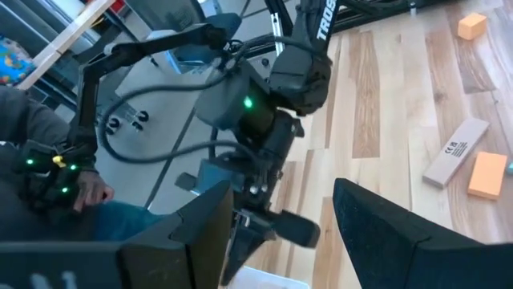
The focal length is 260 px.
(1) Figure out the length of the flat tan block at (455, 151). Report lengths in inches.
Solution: 4.9 inches
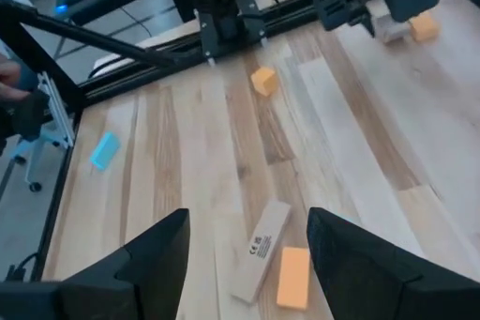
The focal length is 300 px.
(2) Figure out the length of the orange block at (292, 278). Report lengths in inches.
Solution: 2.4 inches
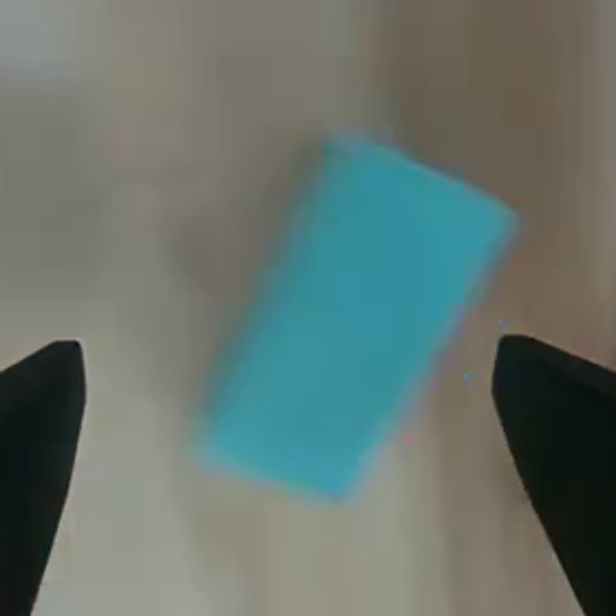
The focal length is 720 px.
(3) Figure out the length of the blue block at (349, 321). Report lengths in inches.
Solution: 2.6 inches
